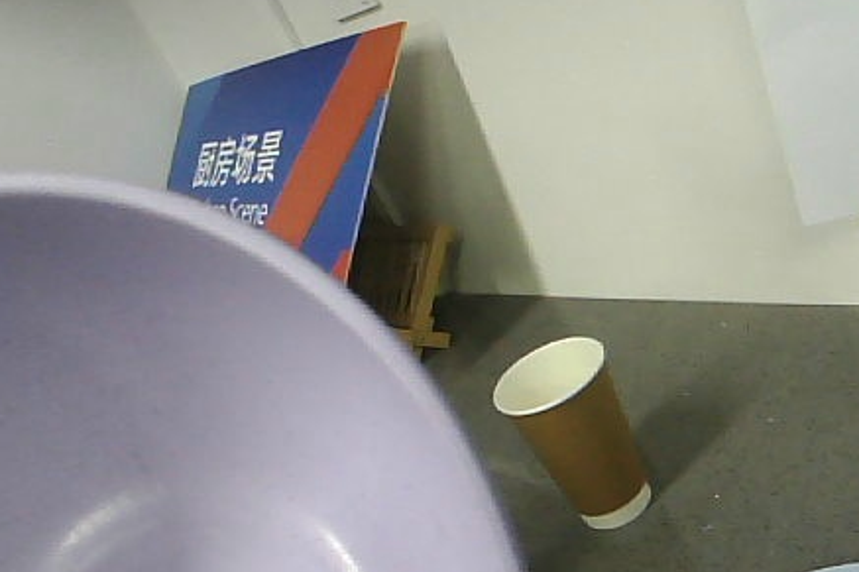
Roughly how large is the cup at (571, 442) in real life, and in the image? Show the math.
True span ≈ 14.4 cm
Opposite edges: (539, 348), (600, 527)
Span in the image = √((600 − 539)² + (527 − 348)²) = 189 px
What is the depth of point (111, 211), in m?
0.12
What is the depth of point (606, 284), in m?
1.05
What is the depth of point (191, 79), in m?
1.30
